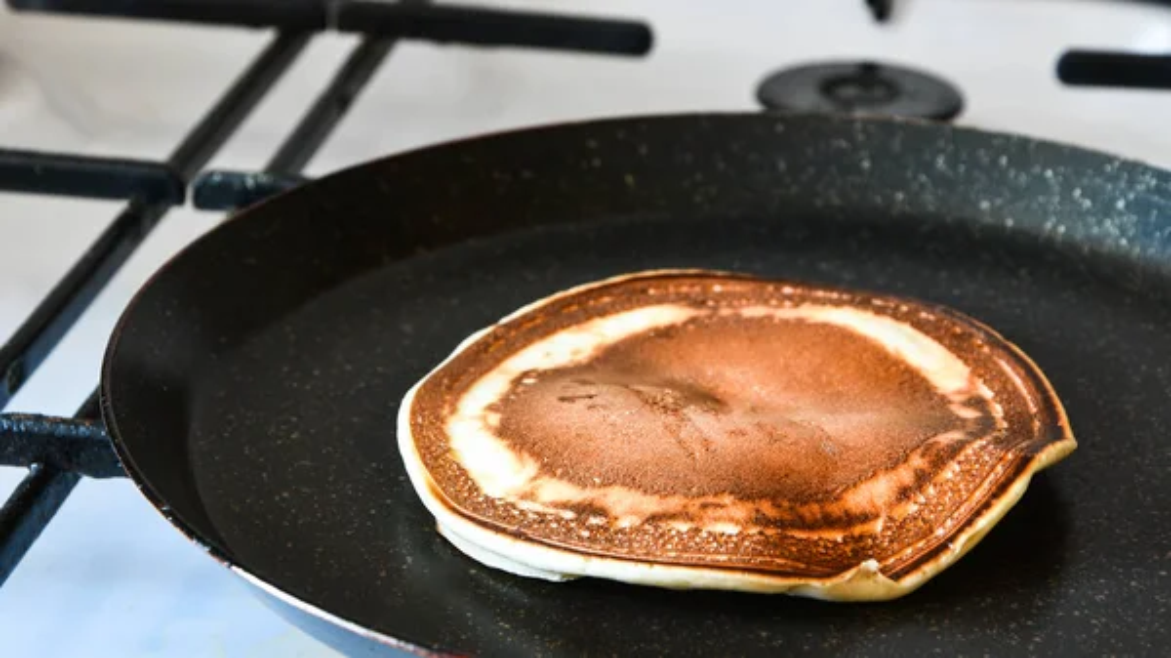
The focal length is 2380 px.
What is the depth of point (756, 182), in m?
0.56
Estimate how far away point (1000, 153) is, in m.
0.55
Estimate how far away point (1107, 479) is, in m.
0.45
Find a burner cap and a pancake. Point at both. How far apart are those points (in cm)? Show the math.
Burner cap: pixel (861, 90), depth ≈ 64.6 cm
Pancake: pixel (726, 434), depth ≈ 43.5 cm
Offset across the image ≈ 9.7 cm
Depth offset = 64.6 - 43.5 = 21.1 cm
Total distance = √(offset across the image² + depth offset²) = √(9.7² + 21.1²) = 23.2 cm
